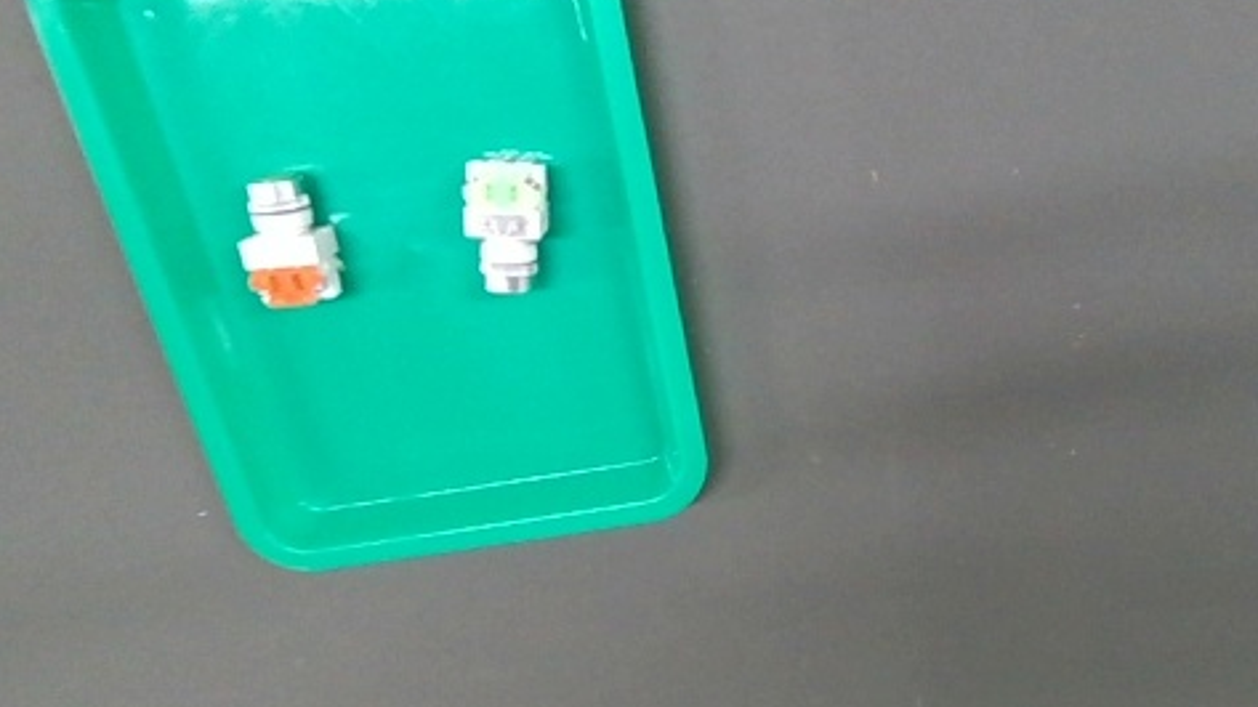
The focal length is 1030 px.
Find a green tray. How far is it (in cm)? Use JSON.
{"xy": [357, 35], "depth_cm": 49.9}
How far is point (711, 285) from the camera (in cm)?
55.0
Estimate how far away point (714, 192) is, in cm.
53.1
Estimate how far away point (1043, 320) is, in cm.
56.1
